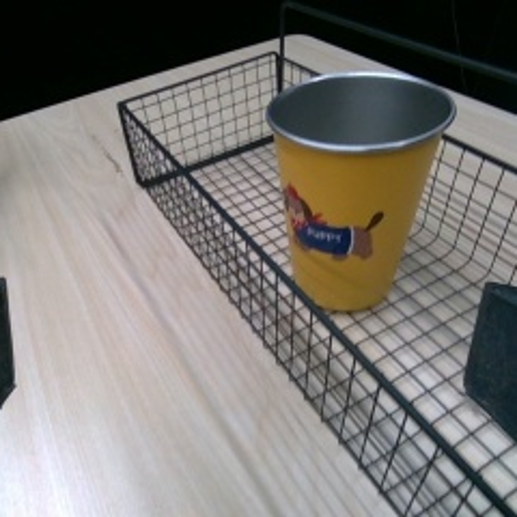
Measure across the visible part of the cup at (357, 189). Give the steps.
Actual size ~ 7.1 cm
Edge pixels: (276, 158), (415, 211)
Size in pixels = sqrt((415 - 276)**2 + (211 - 158)**2) = 149 px
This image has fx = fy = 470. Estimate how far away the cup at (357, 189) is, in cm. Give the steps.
Distance = focal length * actual size / size in pixels = 470 * 7.1 / 149 = 22.4 cm
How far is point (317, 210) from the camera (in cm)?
22.5
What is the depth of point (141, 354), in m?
0.274
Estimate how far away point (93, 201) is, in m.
0.401
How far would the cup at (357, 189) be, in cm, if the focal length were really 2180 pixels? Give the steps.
Distance = focal length * actual size / size in pixels = 2180 * 7.1 / 149 = 103.9 cm
